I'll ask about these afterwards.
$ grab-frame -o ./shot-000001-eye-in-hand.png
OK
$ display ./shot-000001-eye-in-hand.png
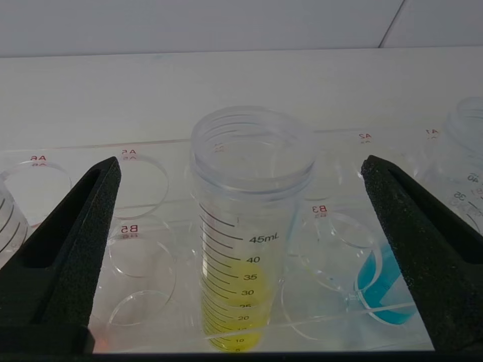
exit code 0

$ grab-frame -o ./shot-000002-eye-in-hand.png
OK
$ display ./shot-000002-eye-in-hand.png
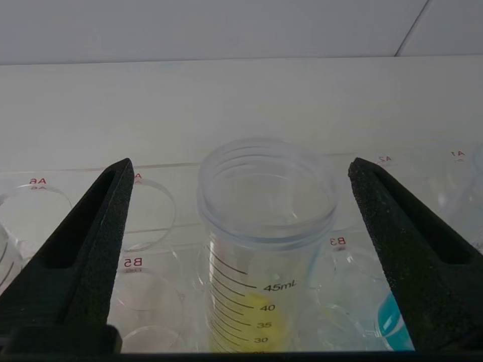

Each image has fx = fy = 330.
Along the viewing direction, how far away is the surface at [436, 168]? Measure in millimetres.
Its depth is about 233 mm.
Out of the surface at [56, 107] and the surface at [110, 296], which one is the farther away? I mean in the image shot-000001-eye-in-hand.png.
I'd go with the surface at [56, 107].
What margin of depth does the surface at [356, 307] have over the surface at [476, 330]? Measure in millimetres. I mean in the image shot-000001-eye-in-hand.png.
Just about 109 mm.
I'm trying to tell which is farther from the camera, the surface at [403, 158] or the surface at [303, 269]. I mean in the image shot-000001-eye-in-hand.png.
That's the surface at [403, 158].
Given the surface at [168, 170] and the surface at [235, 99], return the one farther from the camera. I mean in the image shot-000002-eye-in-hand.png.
The surface at [235, 99] is the farther one.
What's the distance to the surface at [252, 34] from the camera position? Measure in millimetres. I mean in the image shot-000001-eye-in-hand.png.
It's 282 mm away.
